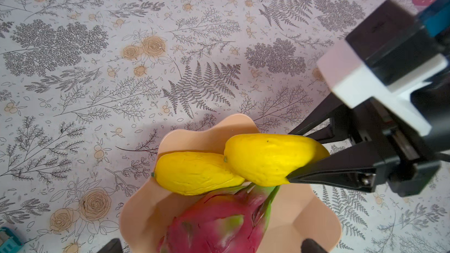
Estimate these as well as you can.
**Question:** Horizontal alignment with the fruit bowl @ (302, 218) requires moving which way, left or right? Reply in plain English.
**Answer:** Aligning the TCP with the fruit bowl @ (302, 218) requires a shift to the right.

**Question:** how far do the fingers have to go forward to get to the yellow oblong fruit @ (262, 156)
Reply in plain English.
**Answer:** The approach-axis offset between the TCP and the yellow oblong fruit @ (262, 156) is 10.0 centimetres.

**Question:** depth of the fruit bowl @ (302, 218)
Reply in plain English.
**Answer:** The fruit bowl @ (302, 218) lies at roughly 24.8 centimetres from the camera.

**Question:** What's the straight-line gap from fingertip to the dragon fruit @ (207, 247)? Reply in plain English.
**Answer:** The dragon fruit @ (207, 247) sits 8.7 centimetres from the gripper's fingertips.

